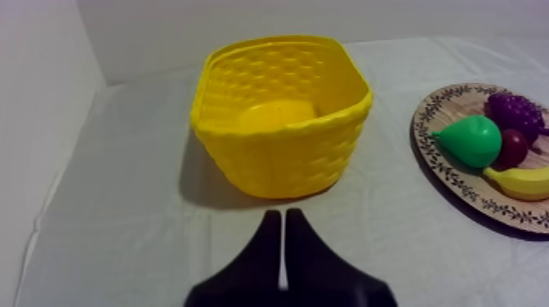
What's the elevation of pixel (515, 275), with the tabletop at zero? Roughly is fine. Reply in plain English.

Relative to the tabletop, the height of pixel (515, 275) is 0 millimeters.

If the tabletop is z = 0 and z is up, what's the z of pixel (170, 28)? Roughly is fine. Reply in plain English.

Measured up from the tabletop, pixel (170, 28) is at 101 millimeters.

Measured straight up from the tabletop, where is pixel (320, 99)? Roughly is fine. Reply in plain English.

Pixel (320, 99) is 16 millimeters above the tabletop.

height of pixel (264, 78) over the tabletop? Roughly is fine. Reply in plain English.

Measured up from the tabletop, pixel (264, 78) is at 48 millimeters.

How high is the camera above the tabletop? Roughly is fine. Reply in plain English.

The camera is 285 millimeters above the tabletop.

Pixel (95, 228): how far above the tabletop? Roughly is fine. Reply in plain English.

Measured up from the tabletop, pixel (95, 228) is at 0 millimeters.

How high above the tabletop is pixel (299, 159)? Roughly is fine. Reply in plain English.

Pixel (299, 159) is 72 millimeters above the tabletop.

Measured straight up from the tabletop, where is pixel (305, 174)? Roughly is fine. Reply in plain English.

Measured up from the tabletop, pixel (305, 174) is at 46 millimeters.

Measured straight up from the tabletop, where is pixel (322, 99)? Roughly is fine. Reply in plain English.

Relative to the tabletop, the height of pixel (322, 99) is 19 millimeters.

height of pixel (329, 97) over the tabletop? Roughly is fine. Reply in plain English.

Pixel (329, 97) is 31 millimeters above the tabletop.

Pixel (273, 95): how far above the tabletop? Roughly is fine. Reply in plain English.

Measured up from the tabletop, pixel (273, 95) is at 17 millimeters.

